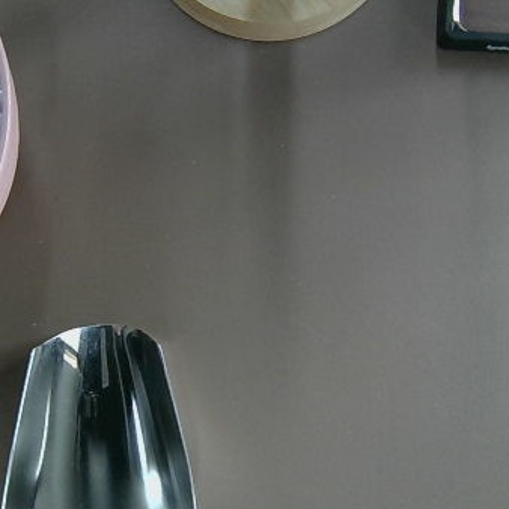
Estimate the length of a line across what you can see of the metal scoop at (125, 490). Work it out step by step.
True span ≈ 9.6 cm
Endpoints: (7, 476), (195, 499)
Span in pixels = √((195 - 7)² + (499 - 476)²) = 189 px
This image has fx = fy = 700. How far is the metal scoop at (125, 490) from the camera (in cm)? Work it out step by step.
Distance = focal length × true span / span in pixels = 700 × 9.6 / 189 = 35.6 cm
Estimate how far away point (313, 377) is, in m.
0.386
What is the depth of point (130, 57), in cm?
40.0
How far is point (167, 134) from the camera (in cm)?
39.7
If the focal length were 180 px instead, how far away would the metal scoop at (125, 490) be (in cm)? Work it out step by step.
Distance = focal length × true span / span in pixels = 180 × 9.6 / 189 = 9.1 cm
